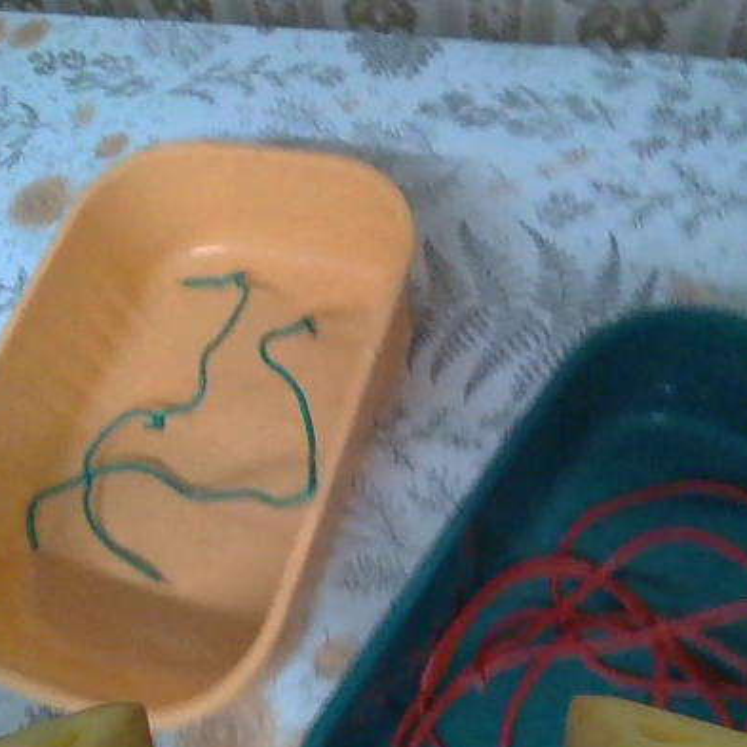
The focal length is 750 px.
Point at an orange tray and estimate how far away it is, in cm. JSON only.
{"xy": [105, 337], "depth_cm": 36.6}
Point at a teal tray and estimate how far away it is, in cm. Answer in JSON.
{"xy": [671, 394], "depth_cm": 29.7}
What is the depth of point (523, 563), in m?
0.294
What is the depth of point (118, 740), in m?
0.083
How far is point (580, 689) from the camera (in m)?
0.276
